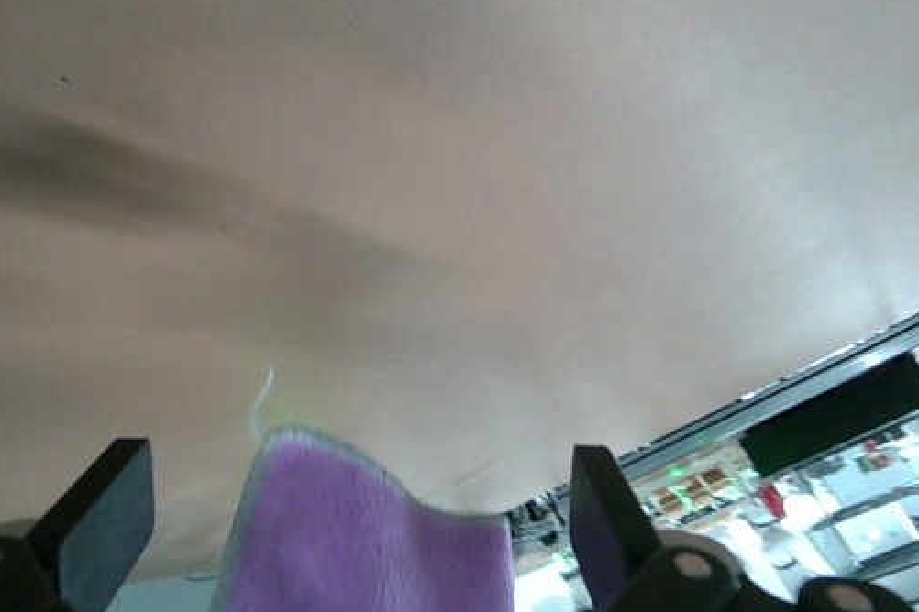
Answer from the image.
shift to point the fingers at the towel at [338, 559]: 1.2 centimeters to the left, 5.4 centimeters down.
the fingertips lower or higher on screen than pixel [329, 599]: Higher.
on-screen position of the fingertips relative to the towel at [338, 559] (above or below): Above.
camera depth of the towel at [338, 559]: 22.7 centimeters.
